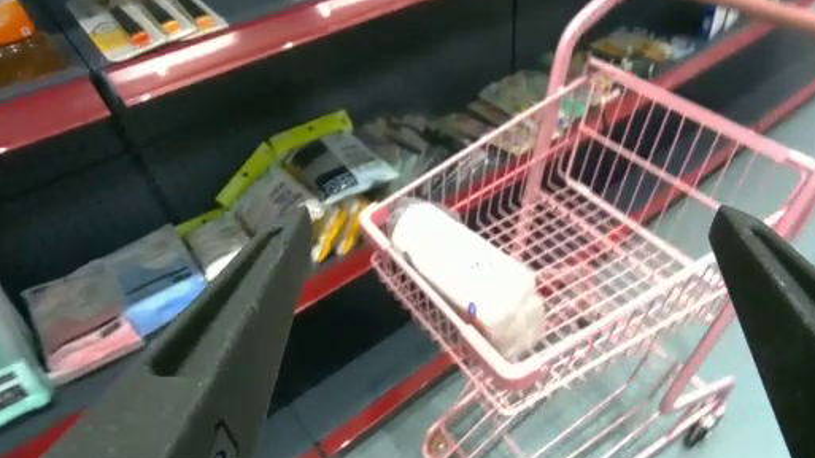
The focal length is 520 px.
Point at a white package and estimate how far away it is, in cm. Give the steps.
Position in the image: (463, 275)
Endpoints: (445, 299), (496, 246)
Size in the image = sqrt((496 - 445)^2 + (299 - 246)^2) = 74 px
True size ≈ 7.8 cm
Depth = focal length * true size / size in the image = 520 * 7.8 / 74 = 54.8 cm
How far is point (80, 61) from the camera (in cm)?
55.9
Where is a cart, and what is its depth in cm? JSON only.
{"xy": [758, 8], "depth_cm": 66.9}
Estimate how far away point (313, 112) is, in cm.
105.6
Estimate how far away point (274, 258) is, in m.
0.111
